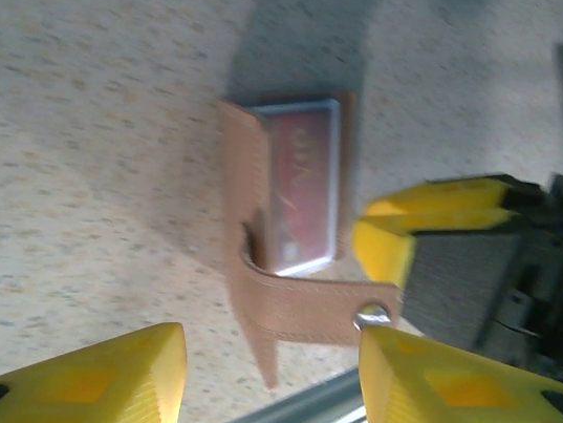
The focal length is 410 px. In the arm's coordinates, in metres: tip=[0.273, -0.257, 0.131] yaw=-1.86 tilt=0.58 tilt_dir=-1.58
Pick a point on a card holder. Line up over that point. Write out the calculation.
Card holder: at (277, 309)
Going straight down, the gripper lands at: (137, 200)
Error right in the picture ≈ 0.020 m
Error up in the picture ≈ -0.014 m
Picture right, in the arm's axes = (cos(yaw), sin(yaw)) = (cos(-1.86), sin(-1.86)) = (-0.285, -0.958)
Picture up, in the arm's axes = (-sin(yaw), cos(yaw)) = (0.958, -0.285)
Move = error right * picture right + error up * picture up = 0.020 * (-0.285, -0.958) + (-0.014) * (0.958, -0.285) = (-0.019, -0.015) m
Goal = tip + move = (0.273, -0.257) + (-0.019, -0.015) = (0.254, -0.272) m
Length of the move = sqrt((-0.019)^2 + (-0.015)^2) = 0.024 m
Lined up before moving (within 0.02 m)? 0.024 >= 0.02, so no
